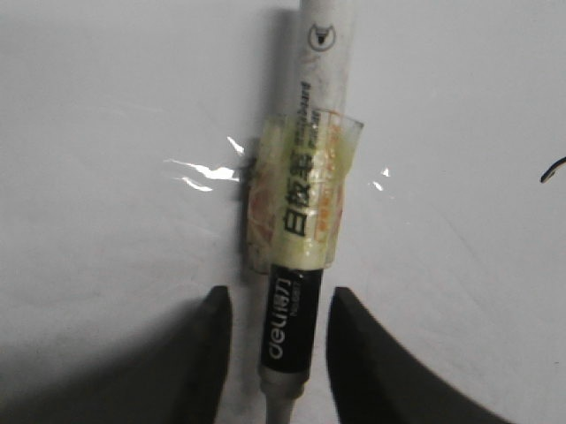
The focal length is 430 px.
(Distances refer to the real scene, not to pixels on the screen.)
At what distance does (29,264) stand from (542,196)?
7.01 inches

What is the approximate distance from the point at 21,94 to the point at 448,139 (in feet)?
0.435

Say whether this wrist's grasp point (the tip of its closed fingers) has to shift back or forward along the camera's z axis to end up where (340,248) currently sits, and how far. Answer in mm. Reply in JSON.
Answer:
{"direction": "forward", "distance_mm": 33}

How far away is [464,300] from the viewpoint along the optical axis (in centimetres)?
16.7

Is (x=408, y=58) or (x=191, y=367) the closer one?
(x=191, y=367)

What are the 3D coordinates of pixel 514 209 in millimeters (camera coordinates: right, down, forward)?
(87, 6, 166)

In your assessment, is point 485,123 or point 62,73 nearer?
point 62,73

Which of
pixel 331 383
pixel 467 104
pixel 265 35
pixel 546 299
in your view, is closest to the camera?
pixel 331 383

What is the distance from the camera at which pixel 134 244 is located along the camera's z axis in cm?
13.2

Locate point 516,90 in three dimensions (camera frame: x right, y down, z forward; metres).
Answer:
(0.083, -0.037, 0.157)

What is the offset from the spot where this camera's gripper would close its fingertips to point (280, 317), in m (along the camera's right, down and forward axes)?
(0.000, -0.005, -0.015)

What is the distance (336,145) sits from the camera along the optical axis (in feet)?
0.327

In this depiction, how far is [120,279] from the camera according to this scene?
0.436 ft

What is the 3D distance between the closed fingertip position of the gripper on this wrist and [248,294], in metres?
0.027

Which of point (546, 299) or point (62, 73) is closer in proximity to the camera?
point (62, 73)

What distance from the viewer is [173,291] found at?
0.139 metres

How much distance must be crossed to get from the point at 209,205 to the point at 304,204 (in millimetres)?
46

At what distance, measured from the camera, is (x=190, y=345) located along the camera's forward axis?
8.2 cm

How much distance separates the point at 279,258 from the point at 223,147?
0.155 ft

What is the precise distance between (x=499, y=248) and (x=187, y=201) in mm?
118

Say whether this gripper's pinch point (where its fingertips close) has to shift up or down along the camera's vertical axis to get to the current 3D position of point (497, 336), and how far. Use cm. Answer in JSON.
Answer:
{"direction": "down", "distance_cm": 2.3}

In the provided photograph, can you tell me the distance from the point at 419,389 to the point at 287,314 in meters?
0.036

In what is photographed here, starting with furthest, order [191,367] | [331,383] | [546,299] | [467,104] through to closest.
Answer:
[546,299], [467,104], [331,383], [191,367]

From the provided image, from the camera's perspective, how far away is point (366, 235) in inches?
5.95

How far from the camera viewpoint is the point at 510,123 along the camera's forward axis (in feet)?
0.522

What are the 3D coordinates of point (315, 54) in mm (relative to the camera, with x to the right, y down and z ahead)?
(7, -31, 96)

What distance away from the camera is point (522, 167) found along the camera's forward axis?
0.537 feet
